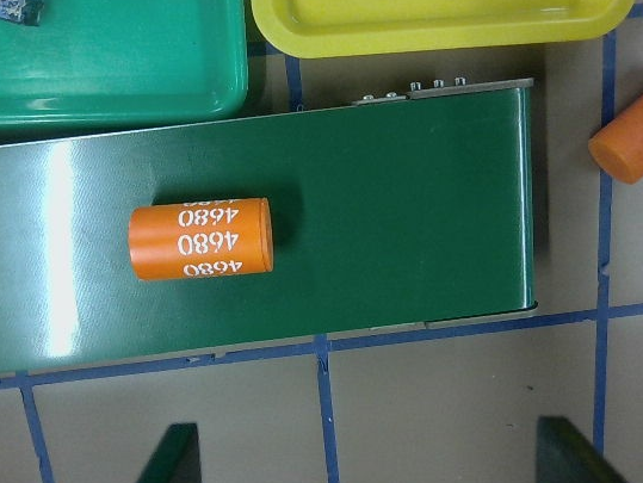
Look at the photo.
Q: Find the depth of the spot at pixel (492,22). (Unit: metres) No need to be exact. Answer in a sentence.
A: Looking through the camera, the spot at pixel (492,22) is about 0.38 m away.
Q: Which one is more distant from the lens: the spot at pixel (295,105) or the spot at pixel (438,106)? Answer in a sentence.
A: From the camera's viewpoint, the farther of the spot at pixel (295,105) and the spot at pixel (438,106) is the spot at pixel (295,105).
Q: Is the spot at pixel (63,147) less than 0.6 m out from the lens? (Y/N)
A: Y
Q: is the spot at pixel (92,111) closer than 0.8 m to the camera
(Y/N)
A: Y
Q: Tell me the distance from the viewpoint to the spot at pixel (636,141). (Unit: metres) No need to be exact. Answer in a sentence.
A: From the lens, the spot at pixel (636,141) is about 0.39 m away.
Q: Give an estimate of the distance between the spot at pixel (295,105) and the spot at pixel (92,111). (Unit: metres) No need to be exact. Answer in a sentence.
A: The spot at pixel (295,105) and the spot at pixel (92,111) sit about 0.14 m from each other.
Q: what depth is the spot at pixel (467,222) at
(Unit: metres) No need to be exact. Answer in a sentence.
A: The z-distance from the camera to the spot at pixel (467,222) is 0.36 m.
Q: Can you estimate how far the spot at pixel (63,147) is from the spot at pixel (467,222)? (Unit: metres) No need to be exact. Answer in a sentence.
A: A straight line from the spot at pixel (467,222) to the spot at pixel (63,147) would be 0.26 m long.
